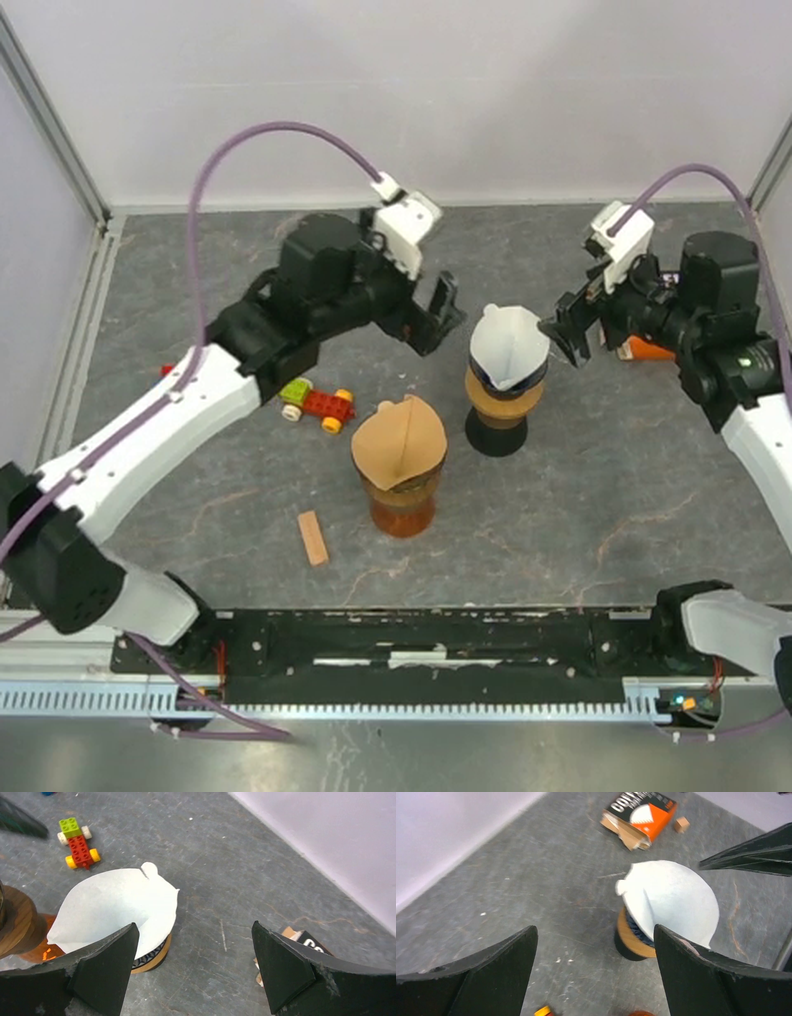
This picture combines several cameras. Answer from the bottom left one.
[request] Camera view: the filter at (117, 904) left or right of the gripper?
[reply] left
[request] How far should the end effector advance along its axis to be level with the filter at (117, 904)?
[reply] about 4.5 centimetres
